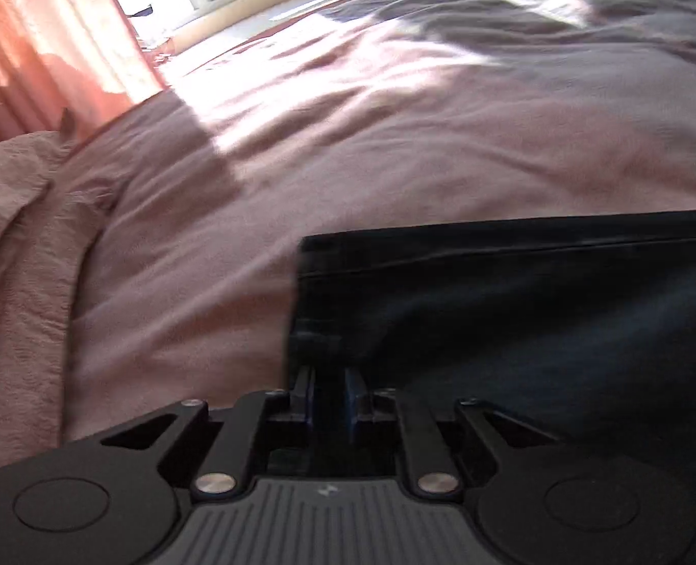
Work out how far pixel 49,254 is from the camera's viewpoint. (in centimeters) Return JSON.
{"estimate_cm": 25.9}
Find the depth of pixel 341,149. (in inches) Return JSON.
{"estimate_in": 10.5}
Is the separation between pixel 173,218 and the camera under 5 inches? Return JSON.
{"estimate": false}
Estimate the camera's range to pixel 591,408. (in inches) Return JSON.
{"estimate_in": 4.3}
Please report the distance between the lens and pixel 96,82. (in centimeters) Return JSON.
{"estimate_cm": 80.0}
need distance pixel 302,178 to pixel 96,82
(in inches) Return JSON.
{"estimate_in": 39.2}
